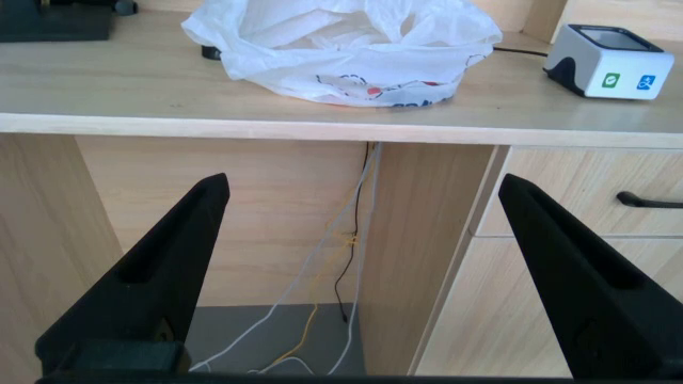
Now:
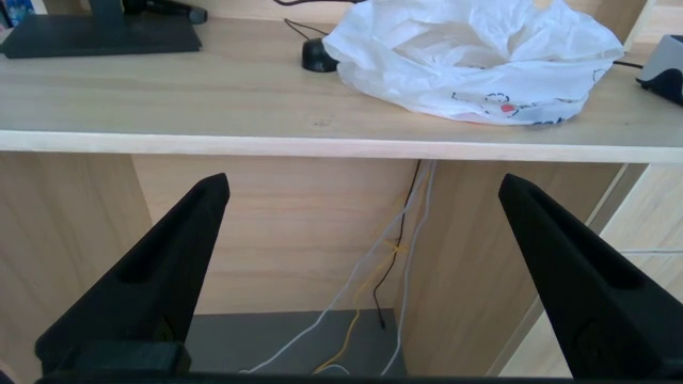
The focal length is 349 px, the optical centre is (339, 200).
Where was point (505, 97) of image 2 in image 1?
[359, 79]
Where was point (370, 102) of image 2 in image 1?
[246, 87]
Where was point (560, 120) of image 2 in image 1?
[426, 102]
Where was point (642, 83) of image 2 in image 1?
[547, 72]
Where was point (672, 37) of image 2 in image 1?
[569, 26]
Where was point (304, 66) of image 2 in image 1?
[204, 55]
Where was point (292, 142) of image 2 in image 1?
[143, 122]
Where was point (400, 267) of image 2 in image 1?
[358, 261]
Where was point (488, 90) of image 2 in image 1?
[339, 71]
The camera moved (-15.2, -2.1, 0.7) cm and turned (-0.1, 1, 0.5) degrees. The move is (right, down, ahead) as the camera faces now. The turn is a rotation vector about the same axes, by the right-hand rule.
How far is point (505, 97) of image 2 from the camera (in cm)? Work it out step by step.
Match in image 1: (359, 79)
Lens distortion: small
With the camera's turn undone = (359, 79) rotated by (0.1, -1, -0.5) degrees = (352, 78)
Shift in x = 352 − 505 = -153 px
Pixels from centre = 352 − 339 = 13 px
Depth = (focal length × move right − pixels from centre × move ahead) / shift = (349 × (-15.2) − 13 × 0.7) / (-153) = (-5304.8 − 9.1) / (-153) = -5313.9 / (-153) = 34.7 cm
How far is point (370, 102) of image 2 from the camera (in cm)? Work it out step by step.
Match in image 1: (246, 87)
Lens distortion: small
With the camera's turn undone = (246, 87) rotated by (0.1, -1, -0.5) degrees = (238, 87)
Shift in x = 238 − 370 = -132 px
Pixels from centre = 238 − 339 = -101 px
Depth = (focal length × move right − pixels from centre × move ahead) / shift = (349 × (-15.2) − (-101) × 0.7) / (-132) = (-5304.8 − (-70.7)) / (-132) = -5234.1 / (-132) = 39.7 cm
